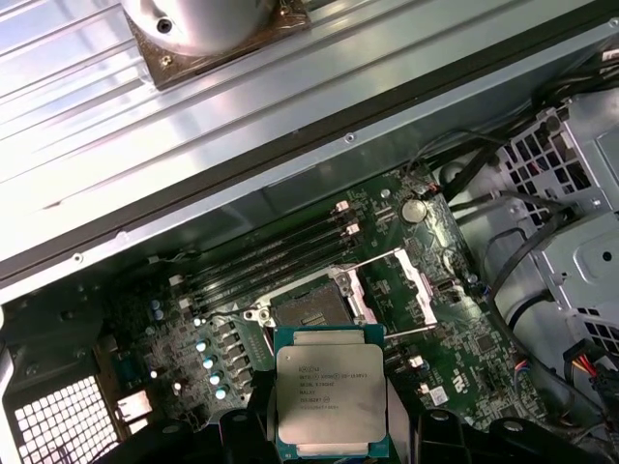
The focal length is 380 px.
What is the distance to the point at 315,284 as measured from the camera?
31.9 centimetres

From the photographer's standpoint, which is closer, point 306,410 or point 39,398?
point 306,410

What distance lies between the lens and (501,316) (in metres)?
0.308

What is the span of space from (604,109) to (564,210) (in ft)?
0.223

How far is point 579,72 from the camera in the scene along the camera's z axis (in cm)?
24.4

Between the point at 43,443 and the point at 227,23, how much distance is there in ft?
1.063

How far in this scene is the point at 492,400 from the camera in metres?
0.308

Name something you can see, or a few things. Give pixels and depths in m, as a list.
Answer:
- cpu (330, 391): 0.149 m

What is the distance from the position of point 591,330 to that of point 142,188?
0.397 m

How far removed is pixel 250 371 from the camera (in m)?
0.313

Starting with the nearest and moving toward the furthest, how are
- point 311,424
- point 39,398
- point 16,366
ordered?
point 311,424 < point 16,366 < point 39,398

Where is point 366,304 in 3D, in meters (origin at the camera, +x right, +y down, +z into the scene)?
(0.046, 0.055, 0.309)

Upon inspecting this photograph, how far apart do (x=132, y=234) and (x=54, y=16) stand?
12.08 inches

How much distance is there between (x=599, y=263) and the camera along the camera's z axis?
23.6 cm

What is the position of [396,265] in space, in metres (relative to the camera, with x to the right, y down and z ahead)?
(0.072, 0.024, 0.320)

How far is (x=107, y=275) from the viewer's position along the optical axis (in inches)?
10.23

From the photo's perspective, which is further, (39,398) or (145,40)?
(145,40)

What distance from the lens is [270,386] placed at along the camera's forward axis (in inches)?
5.41
